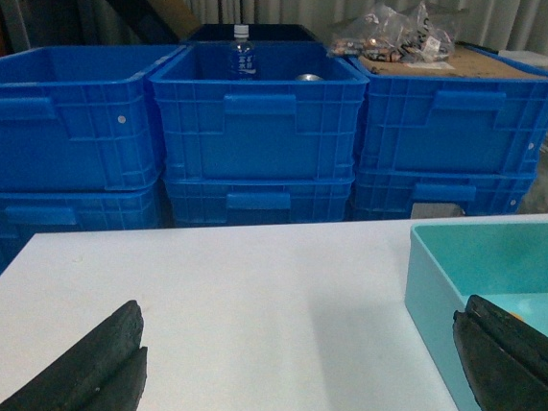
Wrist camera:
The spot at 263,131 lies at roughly 59 centimetres from the camera.
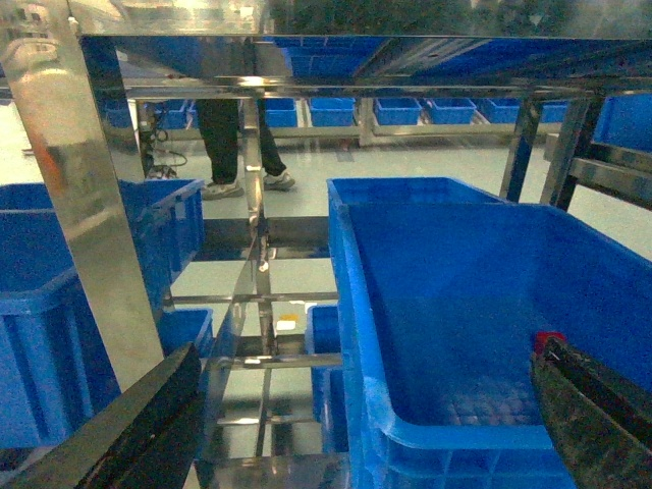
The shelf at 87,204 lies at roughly 22 centimetres from the camera.
